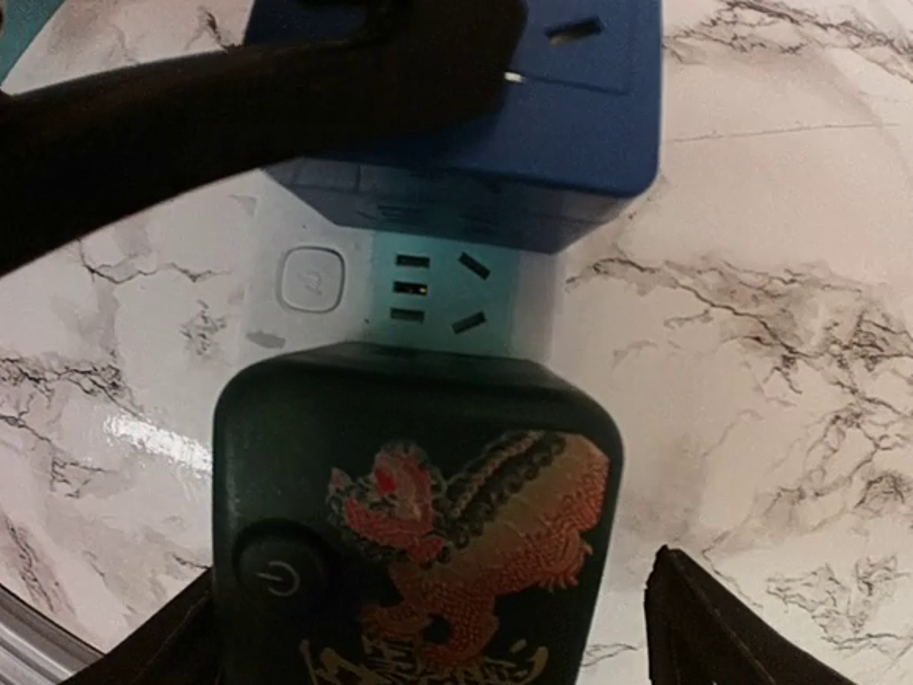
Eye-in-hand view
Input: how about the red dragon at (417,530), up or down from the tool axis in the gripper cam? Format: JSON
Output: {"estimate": "up"}
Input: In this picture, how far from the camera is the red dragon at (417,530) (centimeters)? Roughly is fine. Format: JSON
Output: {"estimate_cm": 7}
